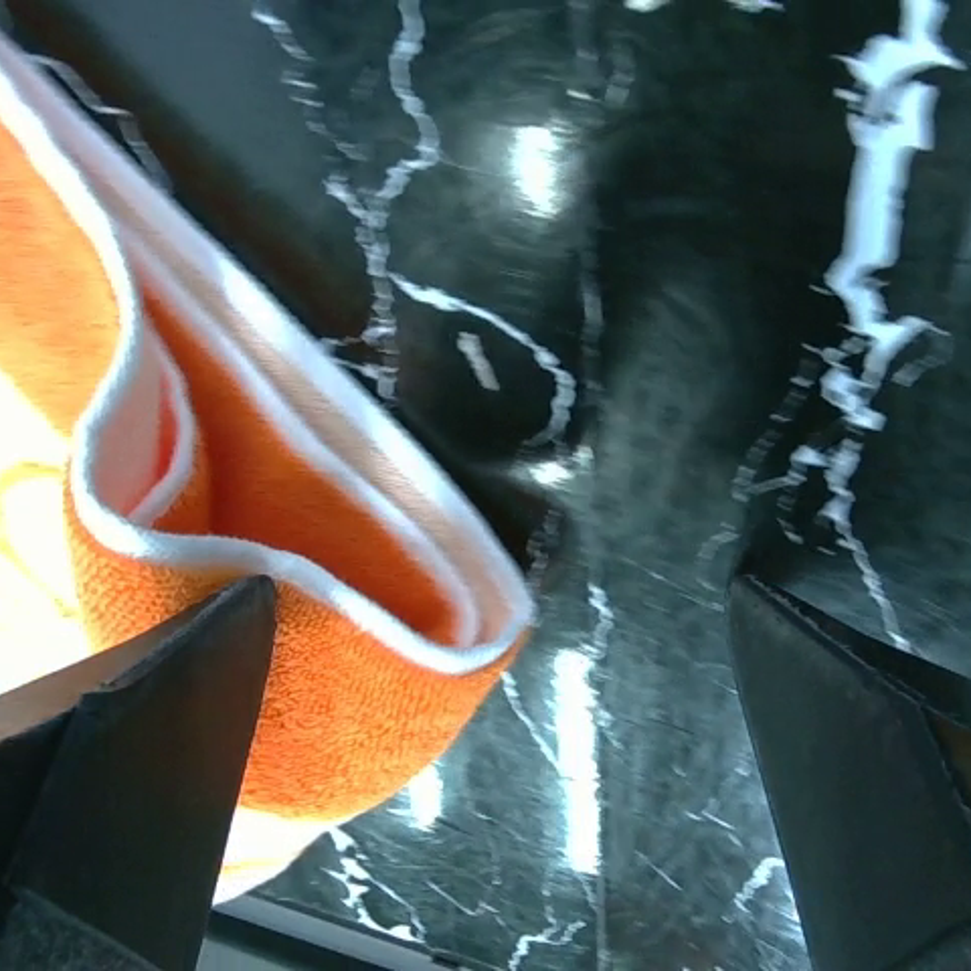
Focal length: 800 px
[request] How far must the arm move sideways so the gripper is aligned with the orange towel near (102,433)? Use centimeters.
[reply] 6.7 centimeters left
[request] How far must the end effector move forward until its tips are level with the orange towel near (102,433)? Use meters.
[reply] 0.013 meters
